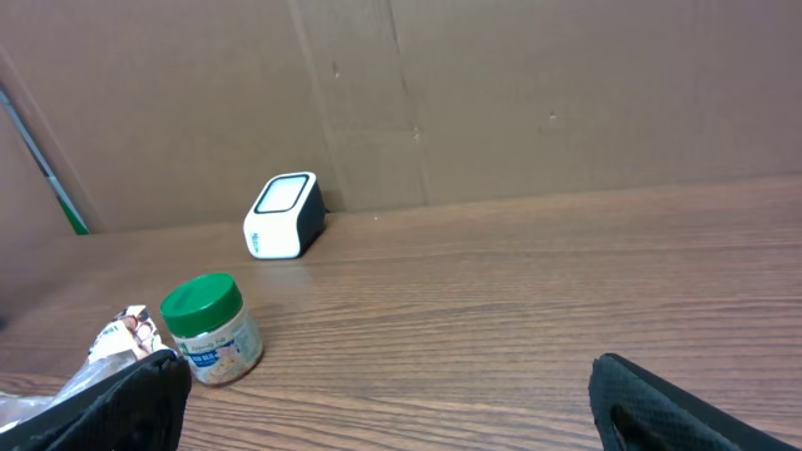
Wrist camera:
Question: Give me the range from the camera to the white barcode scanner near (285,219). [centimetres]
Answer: About 56.3 centimetres

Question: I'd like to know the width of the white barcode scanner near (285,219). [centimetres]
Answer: About 12.0 centimetres

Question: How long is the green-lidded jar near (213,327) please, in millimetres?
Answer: About 100 millimetres

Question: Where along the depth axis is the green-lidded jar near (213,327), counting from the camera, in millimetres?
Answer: About 349 millimetres

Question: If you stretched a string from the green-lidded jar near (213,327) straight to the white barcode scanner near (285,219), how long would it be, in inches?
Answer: About 9.2 inches

